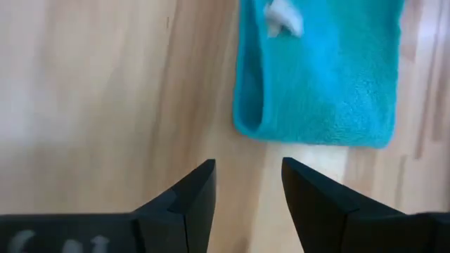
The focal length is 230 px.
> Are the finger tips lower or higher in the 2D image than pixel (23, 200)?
Higher
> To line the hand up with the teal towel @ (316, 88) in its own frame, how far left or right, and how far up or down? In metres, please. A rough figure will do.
0.05 m right and 0.03 m up
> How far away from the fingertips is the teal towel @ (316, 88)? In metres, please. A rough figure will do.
About 0.07 m
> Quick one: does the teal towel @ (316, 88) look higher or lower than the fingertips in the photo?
Higher
